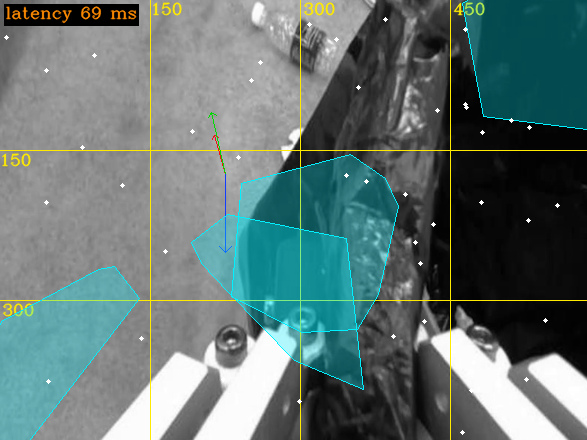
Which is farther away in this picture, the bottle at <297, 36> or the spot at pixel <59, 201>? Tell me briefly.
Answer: I'd go with the bottle at <297, 36>.
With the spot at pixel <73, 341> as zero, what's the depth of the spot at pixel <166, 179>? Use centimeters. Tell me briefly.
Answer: Around 10.7 cm, I think.
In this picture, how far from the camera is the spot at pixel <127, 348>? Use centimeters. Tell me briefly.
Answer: It's roughly 47.3 cm from the lens.
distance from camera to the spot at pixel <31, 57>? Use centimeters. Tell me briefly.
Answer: 57.5 cm, roughly.
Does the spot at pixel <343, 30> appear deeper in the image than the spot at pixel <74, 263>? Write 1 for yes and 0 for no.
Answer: 1
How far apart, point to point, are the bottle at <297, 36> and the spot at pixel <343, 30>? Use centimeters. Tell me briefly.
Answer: Looks like 16.1 cm.
